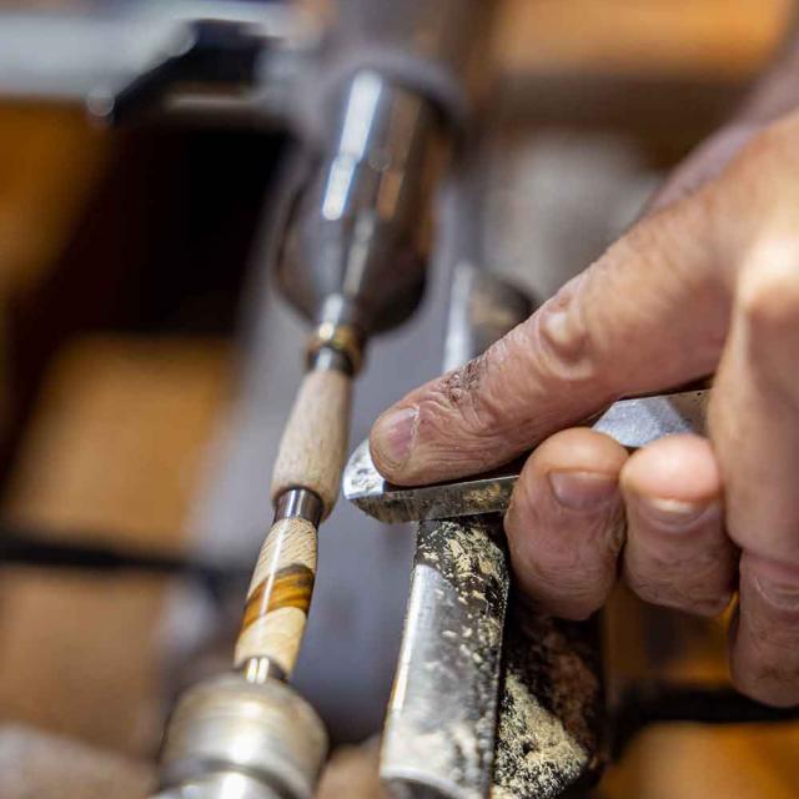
**Question:** How far is the wooden dowel at <297, 524> from me, looking through this camera? Tell me briefly.
**Answer:** Roughly 345 mm from the viewpoint.

**Question:** In three-dimensional space, how far apart are the wooden dowel at <297, 524> and the brass ferrule ring at <338, 342>? Tell me briefly.
**Answer:** 69 mm

**Question:** Tell which is farther away: the brass ferrule ring at <338, 342> or the spot at <462, 581>. Tell me briefly.
**Answer:** The more distant is the brass ferrule ring at <338, 342>.

**Question:** how far away is the spot at <763, 385> from the camera in this shot
Tell me briefly.
**Answer:** 305 mm, roughly.

**Question:** Please give distance of the spot at <462, 581> from the spot at <549, 513>. Tell me briefly.
**Answer:** Best guess: 24 mm.

**Question:** Between the spot at <603, 284> and the spot at <763, 385>, what's the distance? Tell me briefly.
**Answer:** Straight line: 44 mm.

